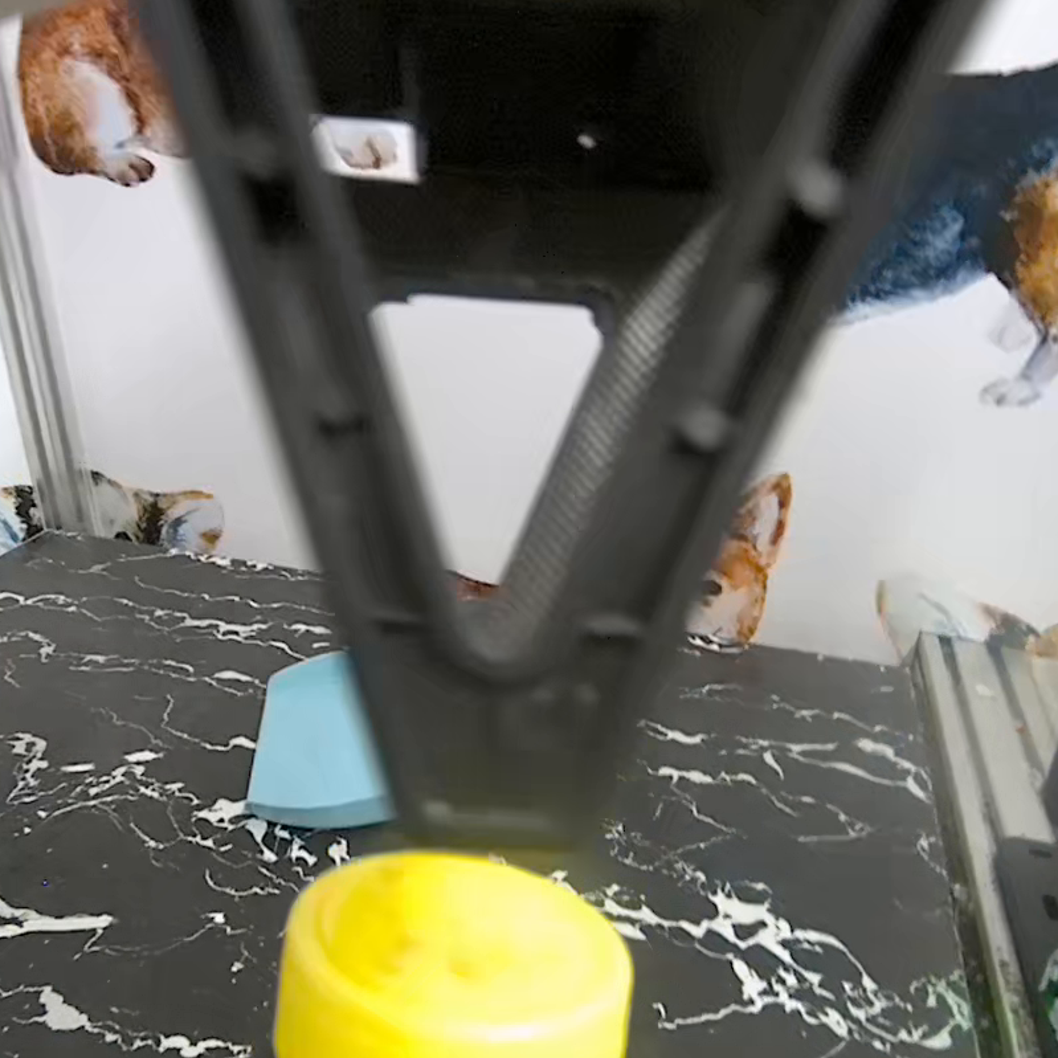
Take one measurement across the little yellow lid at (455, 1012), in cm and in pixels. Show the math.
Actual size ≈ 3.0 cm
Endpoints: (279, 994), (625, 1030)
Apparent size = √((625 − 279)² + (1030 − 994)²) = 348 px
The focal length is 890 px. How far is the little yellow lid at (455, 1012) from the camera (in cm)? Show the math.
Distance = focal length × actual size / apparent size = 890 × 3.0 / 348 = 7.7 cm
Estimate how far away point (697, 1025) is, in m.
0.352
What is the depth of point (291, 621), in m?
0.636
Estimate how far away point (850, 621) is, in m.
0.625
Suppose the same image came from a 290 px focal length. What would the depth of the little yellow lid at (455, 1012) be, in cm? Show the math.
Distance = focal length × actual size / apparent size = 290 × 3.0 / 348 = 2.5 cm
